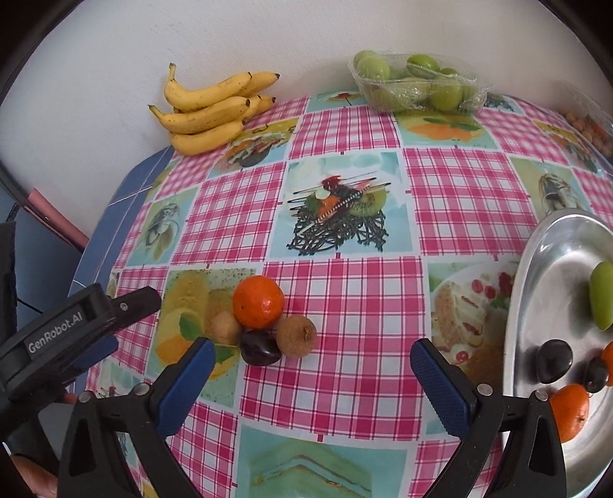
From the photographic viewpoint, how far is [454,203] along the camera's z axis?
0.165 m

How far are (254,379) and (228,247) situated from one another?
0.405 feet

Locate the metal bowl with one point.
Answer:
(536, 268)

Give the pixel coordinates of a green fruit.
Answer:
[602, 295]

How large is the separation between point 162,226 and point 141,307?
0.204m

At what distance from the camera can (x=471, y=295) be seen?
0.435ft

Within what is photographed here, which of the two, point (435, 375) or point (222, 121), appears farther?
point (222, 121)

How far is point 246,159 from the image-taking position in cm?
27.2

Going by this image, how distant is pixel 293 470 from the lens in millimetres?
114

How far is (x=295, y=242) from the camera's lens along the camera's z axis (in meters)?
0.194

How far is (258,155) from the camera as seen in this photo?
26.7 cm

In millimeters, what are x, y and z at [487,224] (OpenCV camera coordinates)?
(143, -37, 149)

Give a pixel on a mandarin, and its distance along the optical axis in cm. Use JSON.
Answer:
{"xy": [258, 302], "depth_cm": 14.6}

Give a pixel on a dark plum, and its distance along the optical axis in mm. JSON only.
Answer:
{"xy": [259, 348], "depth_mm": 141}

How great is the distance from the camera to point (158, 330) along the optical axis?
19.9 cm

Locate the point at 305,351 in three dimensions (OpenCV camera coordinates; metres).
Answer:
(-0.003, 0.049, 0.136)

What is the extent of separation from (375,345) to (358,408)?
0.042 metres

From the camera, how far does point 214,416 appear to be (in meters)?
0.146

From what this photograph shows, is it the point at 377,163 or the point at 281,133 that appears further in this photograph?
the point at 281,133

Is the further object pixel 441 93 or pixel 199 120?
pixel 199 120

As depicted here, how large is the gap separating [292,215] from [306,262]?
5.3cm

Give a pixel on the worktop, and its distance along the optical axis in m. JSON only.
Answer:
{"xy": [345, 290], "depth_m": 0.163}
